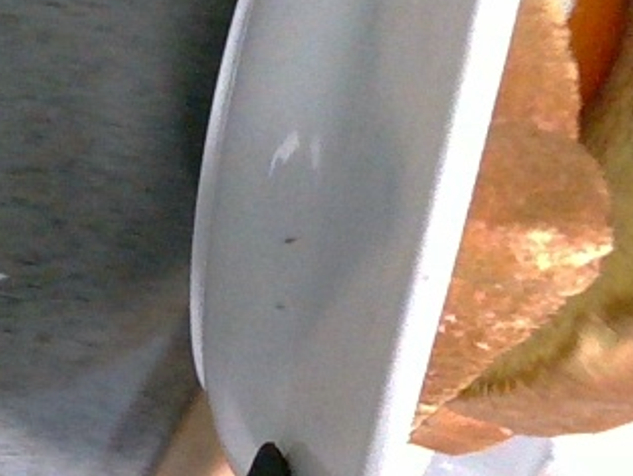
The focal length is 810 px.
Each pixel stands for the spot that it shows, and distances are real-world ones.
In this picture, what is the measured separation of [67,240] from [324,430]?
7.2 cm

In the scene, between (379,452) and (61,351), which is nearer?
(379,452)

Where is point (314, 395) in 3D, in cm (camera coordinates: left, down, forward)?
(0.0, 1.7, 8.5)

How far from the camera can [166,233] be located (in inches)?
6.25

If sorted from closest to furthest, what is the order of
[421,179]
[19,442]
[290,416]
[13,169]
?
1. [421,179]
2. [290,416]
3. [13,169]
4. [19,442]

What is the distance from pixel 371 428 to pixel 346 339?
0.01 meters

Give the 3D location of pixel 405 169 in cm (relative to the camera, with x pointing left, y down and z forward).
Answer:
(-0.8, -0.6, 7.3)

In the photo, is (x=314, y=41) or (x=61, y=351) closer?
(x=314, y=41)

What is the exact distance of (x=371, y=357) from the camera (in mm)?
73

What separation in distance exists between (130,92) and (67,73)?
1.5 centimetres

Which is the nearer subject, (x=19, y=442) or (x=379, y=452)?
(x=379, y=452)

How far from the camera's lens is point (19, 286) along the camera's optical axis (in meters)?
0.13

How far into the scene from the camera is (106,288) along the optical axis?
0.15m

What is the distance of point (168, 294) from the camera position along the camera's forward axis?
16.7 cm

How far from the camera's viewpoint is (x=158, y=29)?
0.463ft

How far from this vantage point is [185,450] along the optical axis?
185 mm

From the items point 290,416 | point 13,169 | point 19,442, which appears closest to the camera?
point 290,416

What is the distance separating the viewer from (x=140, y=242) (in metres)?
0.15

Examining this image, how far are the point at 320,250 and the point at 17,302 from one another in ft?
0.22

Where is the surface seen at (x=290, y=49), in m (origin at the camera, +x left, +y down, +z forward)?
(0.003, -0.023, 0.101)

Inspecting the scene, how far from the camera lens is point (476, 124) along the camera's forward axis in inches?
2.66

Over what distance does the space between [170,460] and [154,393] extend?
0.02 m

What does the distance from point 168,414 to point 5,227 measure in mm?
75
